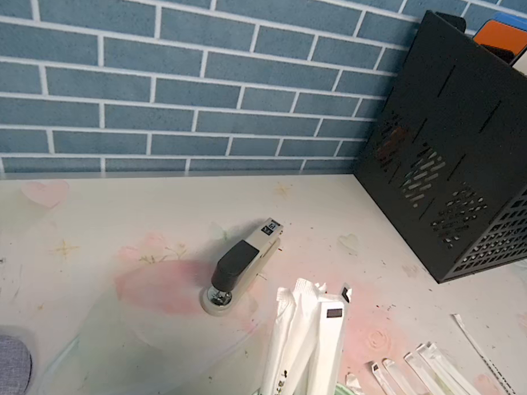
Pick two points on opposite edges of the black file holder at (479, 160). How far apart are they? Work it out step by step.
Actual size ~ 28.1 cm
Opposite edges: (425, 267), (516, 71)
Size in pixels = sqrt((516 - 425)**2 + (267 - 71)**2) = 216 px
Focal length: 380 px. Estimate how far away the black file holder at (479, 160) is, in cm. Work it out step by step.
Distance from the camera = focal length * actual size / size in pixels = 380 * 28.1 / 216 = 49.4 cm
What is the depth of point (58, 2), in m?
0.402
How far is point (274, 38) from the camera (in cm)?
52.0
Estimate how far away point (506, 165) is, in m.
0.481
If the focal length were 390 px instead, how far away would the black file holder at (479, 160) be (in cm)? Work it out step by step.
Distance from the camera = focal length * actual size / size in pixels = 390 * 28.1 / 216 = 50.7 cm
